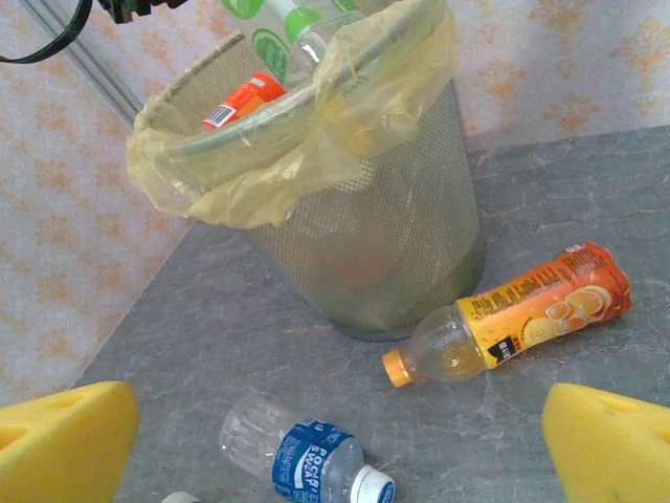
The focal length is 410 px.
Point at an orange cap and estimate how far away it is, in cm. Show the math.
Pixel: (394, 364)
Opposite edges: (388, 352), (403, 385)
Apparent size = √((403 − 388)² + (385 − 352)²) = 36 px
Actual size ≈ 3.0 cm
Depth = focal length × actual size ÷ apparent size = 410 × 3.0 ÷ 36 = 34.2 cm
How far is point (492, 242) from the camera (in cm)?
45.5
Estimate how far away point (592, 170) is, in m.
0.460
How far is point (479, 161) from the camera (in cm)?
55.4
